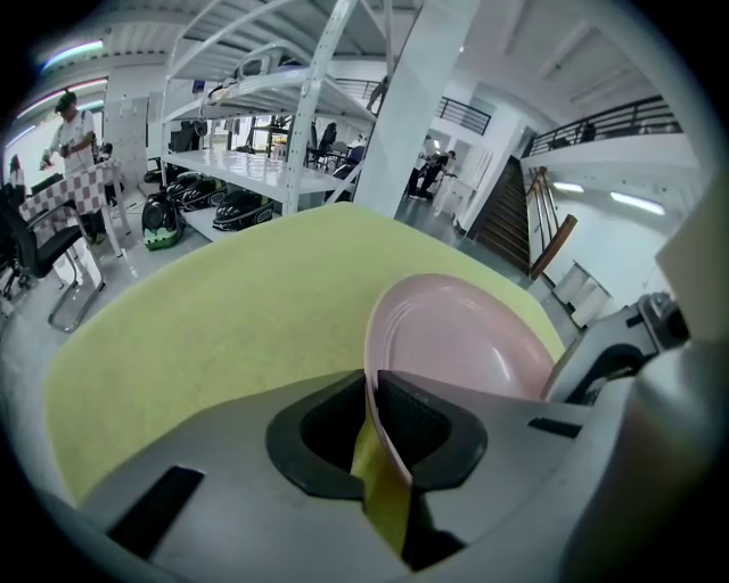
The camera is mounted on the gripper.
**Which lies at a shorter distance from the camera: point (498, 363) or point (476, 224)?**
Point (498, 363)

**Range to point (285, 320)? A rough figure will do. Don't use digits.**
Fourteen centimetres

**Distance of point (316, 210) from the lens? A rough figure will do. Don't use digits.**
Thirty-four centimetres

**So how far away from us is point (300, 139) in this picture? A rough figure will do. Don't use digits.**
Forty-two centimetres

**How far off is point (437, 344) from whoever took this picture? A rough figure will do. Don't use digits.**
Sixteen centimetres

